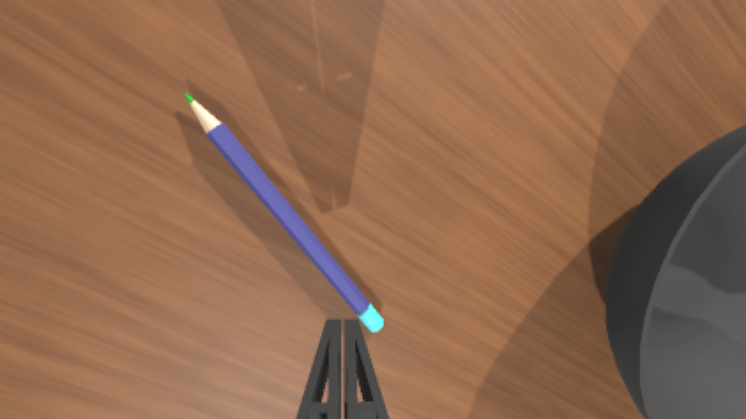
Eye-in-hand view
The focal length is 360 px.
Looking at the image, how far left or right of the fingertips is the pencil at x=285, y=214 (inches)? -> I'd say 0.9 inches to the left.
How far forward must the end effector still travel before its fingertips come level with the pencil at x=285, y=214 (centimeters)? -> Around 3.7 centimeters forward.
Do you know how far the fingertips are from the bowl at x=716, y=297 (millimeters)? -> Around 239 millimeters to the bowl at x=716, y=297.
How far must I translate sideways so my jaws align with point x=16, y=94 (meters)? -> I'd say 0.105 meters to the left.
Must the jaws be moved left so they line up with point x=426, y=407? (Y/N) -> N
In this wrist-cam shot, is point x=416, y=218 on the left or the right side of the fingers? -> From what I can see, right.
